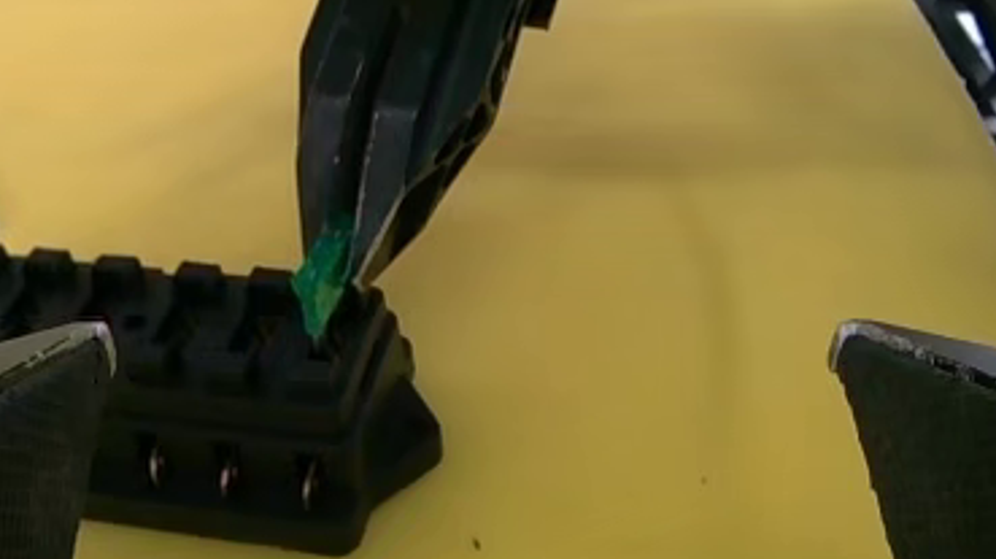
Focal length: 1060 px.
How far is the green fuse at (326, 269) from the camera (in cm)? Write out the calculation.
True span ≈ 1.9 cm
Endpoints: (302, 320), (347, 225)
Span in pixels = √((347 - 302)² + (320 - 225)²) = 105 px
Depth = focal length × true span / span in pixels = 1060 × 1.9 / 105 = 19.2 cm
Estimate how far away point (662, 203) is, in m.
0.252
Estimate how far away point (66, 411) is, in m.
0.092
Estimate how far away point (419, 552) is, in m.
0.175
